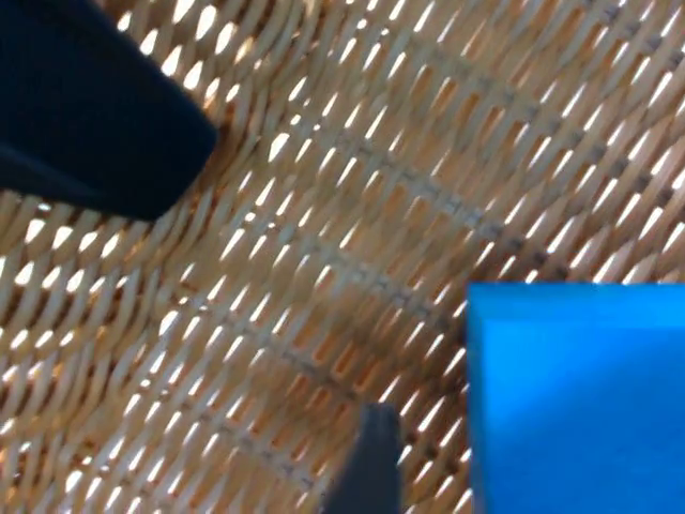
<question>i need the depth for the surface at (30, 171)
(in inches) Digits only.</question>
<answer>3.9</answer>
<question>How far does the camera sit from the surface at (35, 180) in inches? Digits only.</question>
<answer>4.0</answer>
<question>When you look at this picture and think about how far things are from the camera, which would you say is nearer, the surface at (395, 397) or the surface at (393, 468)?</question>
<answer>surface at (393, 468)</answer>
<question>So how far away from us is the surface at (27, 166) in this picture in inches? Digits only.</question>
<answer>3.8</answer>
<question>Please determine how far apart the surface at (395, 397) and the surface at (27, 166) are. (in inches) Digits only.</question>
<answer>3.3</answer>
<question>What depth does the camera see the surface at (72, 39) at in inches? Digits only.</question>
<answer>3.6</answer>
<question>Please report the distance between the lens and the surface at (363, 492). (in inches) Digits only.</question>
<answer>3.3</answer>
